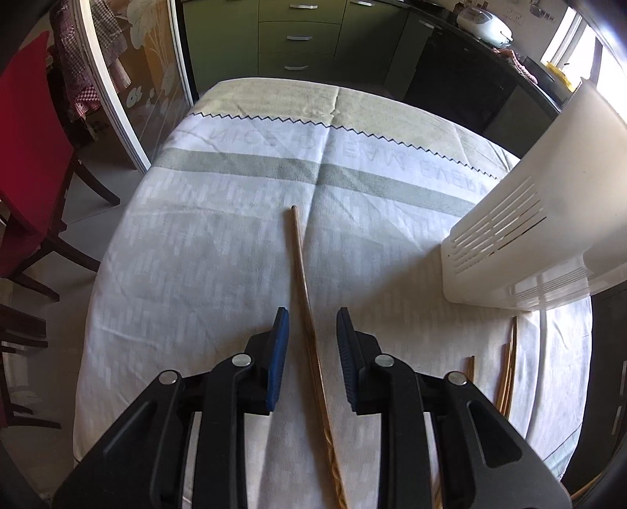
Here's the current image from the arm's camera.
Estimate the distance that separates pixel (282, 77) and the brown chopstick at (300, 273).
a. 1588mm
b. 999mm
a. 1588mm
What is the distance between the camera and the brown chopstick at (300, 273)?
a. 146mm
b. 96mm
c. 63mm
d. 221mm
a. 146mm
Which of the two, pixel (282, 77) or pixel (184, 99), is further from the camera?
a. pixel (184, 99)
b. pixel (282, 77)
b. pixel (282, 77)
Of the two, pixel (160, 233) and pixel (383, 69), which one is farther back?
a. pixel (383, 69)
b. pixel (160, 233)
a. pixel (383, 69)
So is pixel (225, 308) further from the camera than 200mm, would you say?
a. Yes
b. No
b. No
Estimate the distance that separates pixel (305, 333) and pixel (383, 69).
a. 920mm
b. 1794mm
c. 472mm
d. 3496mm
b. 1794mm
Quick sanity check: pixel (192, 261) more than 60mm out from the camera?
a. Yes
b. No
a. Yes
